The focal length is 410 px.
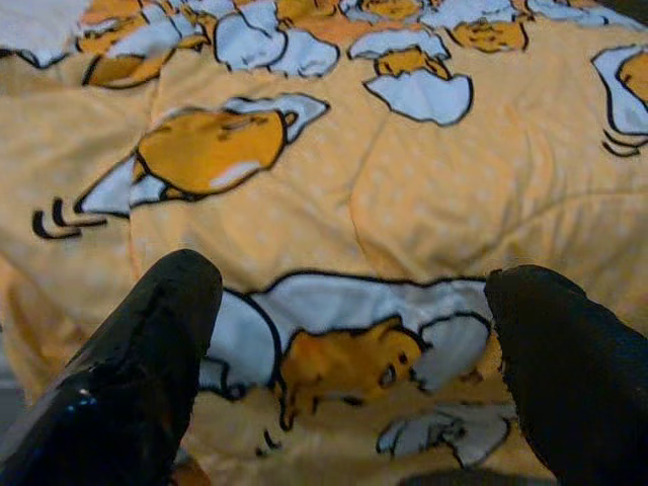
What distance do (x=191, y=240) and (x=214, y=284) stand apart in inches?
8.82

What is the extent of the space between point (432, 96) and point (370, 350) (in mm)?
296

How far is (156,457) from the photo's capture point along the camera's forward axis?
66mm

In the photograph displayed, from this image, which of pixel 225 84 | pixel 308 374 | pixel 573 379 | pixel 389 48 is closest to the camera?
pixel 573 379

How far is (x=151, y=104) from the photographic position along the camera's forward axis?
1.400ft

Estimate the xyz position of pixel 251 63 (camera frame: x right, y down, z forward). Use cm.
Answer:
(-9.0, -22.7, 52.7)

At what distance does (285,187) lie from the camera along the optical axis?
0.364 meters

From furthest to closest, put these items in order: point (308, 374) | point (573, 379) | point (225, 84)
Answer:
point (225, 84) > point (308, 374) > point (573, 379)

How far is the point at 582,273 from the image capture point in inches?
15.08

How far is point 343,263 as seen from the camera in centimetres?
34.3

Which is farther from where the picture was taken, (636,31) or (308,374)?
(636,31)

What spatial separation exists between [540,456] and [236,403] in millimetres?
307

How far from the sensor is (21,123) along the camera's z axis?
0.332 metres

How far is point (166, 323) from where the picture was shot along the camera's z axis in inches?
2.83

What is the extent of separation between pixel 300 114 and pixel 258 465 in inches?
13.62

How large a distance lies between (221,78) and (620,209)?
444 millimetres

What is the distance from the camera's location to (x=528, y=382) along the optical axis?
0.274 feet

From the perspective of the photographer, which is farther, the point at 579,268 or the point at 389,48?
the point at 389,48

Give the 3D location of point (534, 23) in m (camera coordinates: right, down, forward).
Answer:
(0.329, -0.334, 0.630)

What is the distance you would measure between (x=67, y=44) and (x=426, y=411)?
0.717 m

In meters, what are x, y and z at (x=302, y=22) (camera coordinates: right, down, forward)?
(-0.030, -0.337, 0.636)

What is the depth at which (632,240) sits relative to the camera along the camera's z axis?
15.13 inches

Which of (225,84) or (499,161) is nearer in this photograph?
(499,161)
